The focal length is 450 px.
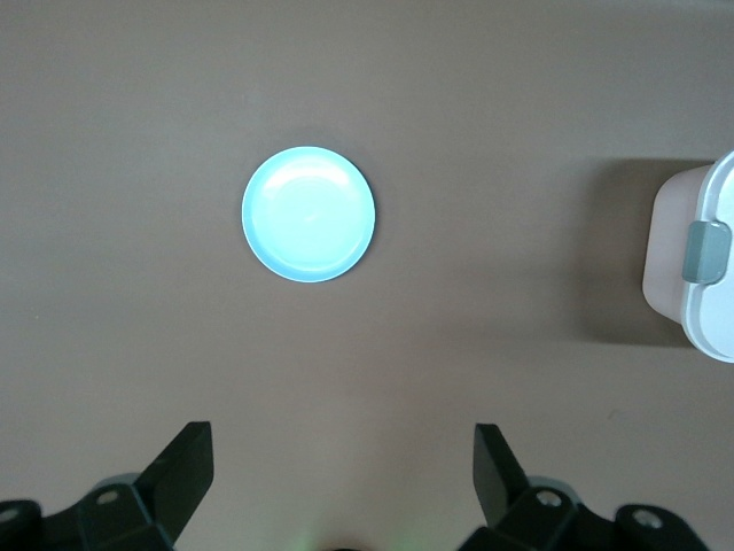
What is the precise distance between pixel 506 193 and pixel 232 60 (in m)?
0.41

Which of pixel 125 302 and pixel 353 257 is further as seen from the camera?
pixel 125 302

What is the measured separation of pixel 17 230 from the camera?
656 millimetres

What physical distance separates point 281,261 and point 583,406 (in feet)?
1.60

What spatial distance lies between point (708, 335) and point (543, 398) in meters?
0.24

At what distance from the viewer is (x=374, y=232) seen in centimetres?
62.6

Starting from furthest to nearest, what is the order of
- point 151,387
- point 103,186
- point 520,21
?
point 151,387, point 103,186, point 520,21

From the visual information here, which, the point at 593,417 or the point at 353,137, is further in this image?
the point at 593,417

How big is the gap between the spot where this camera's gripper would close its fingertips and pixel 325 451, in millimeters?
563

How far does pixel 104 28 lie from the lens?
601 mm

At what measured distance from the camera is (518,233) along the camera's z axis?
2.016 feet

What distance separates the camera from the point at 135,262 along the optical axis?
2.144 ft

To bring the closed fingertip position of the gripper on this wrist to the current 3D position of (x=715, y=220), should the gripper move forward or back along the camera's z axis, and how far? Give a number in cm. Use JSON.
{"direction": "forward", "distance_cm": 28.8}

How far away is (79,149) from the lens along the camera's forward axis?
63.1 centimetres

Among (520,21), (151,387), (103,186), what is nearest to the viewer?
(520,21)

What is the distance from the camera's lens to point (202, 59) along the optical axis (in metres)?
0.60

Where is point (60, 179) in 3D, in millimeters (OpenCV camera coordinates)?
(-451, -146, 639)

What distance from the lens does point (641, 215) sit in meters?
0.60

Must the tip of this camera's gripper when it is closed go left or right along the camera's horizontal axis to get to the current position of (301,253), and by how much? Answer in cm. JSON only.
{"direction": "left", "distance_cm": 8.8}

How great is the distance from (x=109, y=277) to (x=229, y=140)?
0.902 ft

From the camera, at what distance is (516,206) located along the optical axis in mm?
609

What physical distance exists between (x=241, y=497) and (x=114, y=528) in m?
0.70

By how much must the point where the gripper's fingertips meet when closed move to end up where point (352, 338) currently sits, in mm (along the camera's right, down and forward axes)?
(-16, 22, 489)

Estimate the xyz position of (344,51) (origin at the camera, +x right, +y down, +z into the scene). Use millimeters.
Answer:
(-35, -305, 588)

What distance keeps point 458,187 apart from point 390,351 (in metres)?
0.25

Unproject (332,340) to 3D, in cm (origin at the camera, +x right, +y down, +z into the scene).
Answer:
(-5.7, 8.8, 65.5)
